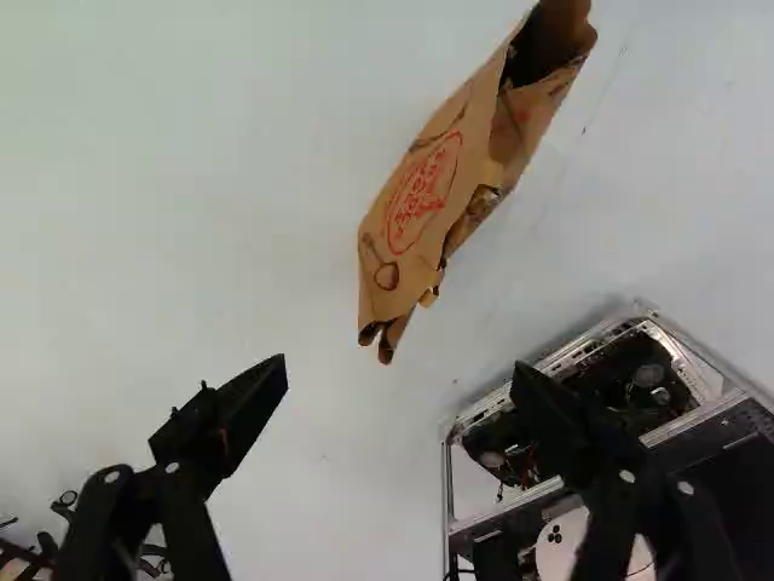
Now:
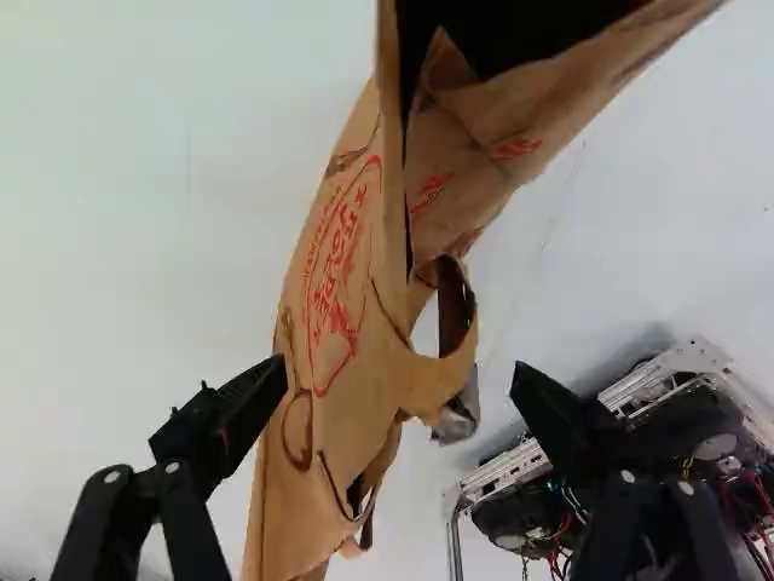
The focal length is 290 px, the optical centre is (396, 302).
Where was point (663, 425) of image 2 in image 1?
[612, 359]
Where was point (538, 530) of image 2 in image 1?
[515, 447]
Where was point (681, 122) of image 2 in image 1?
[632, 150]
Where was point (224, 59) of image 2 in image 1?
[355, 75]
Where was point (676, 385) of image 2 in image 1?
[622, 331]
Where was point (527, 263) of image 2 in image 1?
[527, 234]
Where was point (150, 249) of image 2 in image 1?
[266, 191]
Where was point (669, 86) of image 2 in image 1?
[625, 127]
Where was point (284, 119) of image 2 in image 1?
[384, 116]
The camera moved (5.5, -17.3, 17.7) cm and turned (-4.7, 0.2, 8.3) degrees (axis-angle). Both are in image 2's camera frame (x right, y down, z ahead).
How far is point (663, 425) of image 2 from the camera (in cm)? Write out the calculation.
Same point in image 1: (612, 359)
Lens distortion: small
With the camera's turn undone = (612, 359) rotated by (4.7, -0.2, -8.3) degrees = (613, 303)
Disparity in y = 303 − 425 = -122 px
Pixels from centre = 303 − 302 = 1 px
Depth = (focal length × move down − pixels from centre × move ahead) ÷ disparity = (290 × (-17.3) − 1 × 17.7) ÷ (-122) = (-5017 − 17.7) ÷ (-122) = -5034.7 ÷ (-122) = 41.3 cm
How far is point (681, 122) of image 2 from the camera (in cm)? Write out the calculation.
Same point in image 1: (632, 150)
Lens distortion: too large to triangulate
Depth by eye ≈ 32.2 cm
